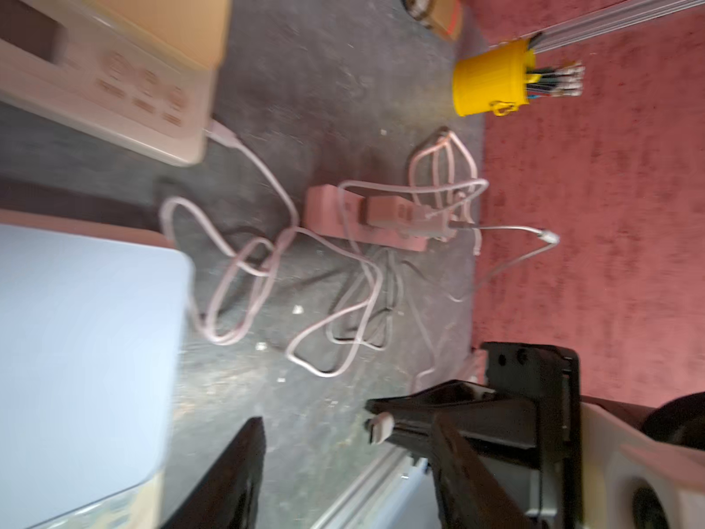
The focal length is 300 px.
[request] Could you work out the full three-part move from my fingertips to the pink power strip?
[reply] Left 2.2 centimetres, up 0.1 centimetres, forward 19.8 centimetres
